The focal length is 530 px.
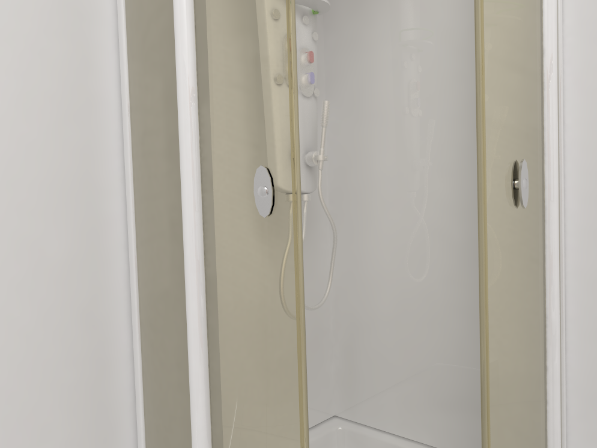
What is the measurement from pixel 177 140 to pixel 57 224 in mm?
387

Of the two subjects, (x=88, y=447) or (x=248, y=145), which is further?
(x=88, y=447)

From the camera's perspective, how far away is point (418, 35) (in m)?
1.77

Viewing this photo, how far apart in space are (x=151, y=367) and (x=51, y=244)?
0.40 meters

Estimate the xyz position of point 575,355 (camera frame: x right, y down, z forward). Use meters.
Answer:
(0.79, 0.37, 1.51)

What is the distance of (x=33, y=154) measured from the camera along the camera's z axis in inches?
50.7

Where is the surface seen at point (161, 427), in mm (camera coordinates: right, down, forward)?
(-348, 516, 1351)

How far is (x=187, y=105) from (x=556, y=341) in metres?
1.05

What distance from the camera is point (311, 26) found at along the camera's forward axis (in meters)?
1.70

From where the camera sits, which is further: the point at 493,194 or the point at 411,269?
the point at 411,269

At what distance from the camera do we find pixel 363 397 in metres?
2.01

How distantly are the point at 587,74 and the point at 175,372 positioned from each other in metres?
1.34

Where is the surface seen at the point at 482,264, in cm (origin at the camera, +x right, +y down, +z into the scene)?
(40, 9, 114)

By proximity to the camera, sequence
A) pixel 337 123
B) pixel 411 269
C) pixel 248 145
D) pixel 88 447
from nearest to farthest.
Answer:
pixel 248 145 < pixel 88 447 < pixel 411 269 < pixel 337 123

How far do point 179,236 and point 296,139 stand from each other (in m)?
0.37

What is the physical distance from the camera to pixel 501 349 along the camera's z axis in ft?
3.87

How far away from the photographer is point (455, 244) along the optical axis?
1.73 m

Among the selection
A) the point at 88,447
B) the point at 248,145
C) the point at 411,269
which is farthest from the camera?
the point at 411,269

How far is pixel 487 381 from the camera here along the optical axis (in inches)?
45.4

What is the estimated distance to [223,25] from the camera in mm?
1142

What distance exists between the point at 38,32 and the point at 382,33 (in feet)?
3.63

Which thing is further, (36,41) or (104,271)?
(104,271)

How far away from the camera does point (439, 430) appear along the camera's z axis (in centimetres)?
180
